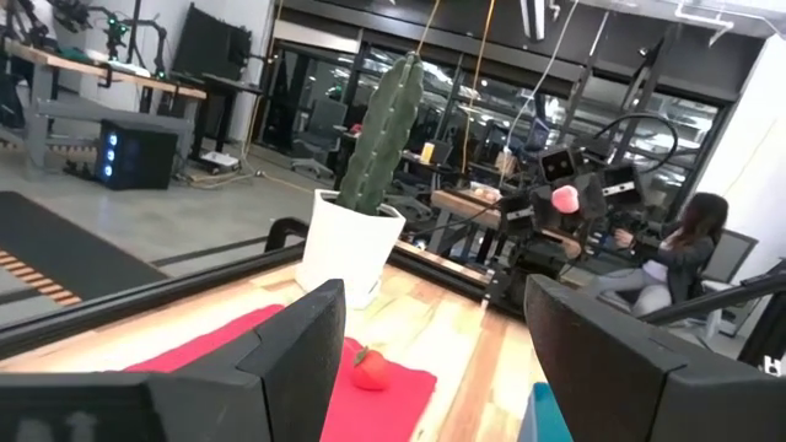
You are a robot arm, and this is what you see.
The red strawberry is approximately 37 mm in width.
